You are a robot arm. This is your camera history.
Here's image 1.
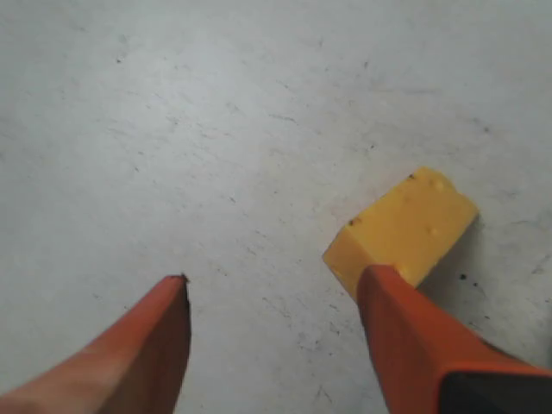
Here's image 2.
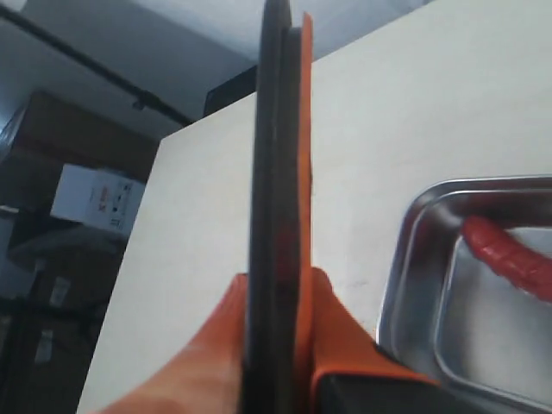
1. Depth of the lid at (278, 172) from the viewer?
Approx. 8.1 cm
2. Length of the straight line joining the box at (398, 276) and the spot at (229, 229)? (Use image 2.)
Approx. 31.5 cm
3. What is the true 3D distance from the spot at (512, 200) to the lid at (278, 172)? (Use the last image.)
Approx. 26.6 cm
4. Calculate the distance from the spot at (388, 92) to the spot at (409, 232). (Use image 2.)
Approx. 21.6 cm
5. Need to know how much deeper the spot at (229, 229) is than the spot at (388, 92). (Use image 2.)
Approx. 10.9 cm
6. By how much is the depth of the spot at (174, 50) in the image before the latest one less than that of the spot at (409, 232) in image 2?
8.2 cm
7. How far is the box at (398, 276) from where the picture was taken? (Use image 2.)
Approx. 32.0 cm
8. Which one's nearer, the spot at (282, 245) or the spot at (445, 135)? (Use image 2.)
The spot at (282, 245)
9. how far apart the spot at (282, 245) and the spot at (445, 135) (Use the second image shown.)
Approx. 36.9 cm
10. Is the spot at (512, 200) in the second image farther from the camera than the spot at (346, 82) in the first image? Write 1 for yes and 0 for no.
1
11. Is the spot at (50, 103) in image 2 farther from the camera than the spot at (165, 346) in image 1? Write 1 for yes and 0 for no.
1
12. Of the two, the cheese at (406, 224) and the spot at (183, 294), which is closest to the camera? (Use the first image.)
The spot at (183, 294)
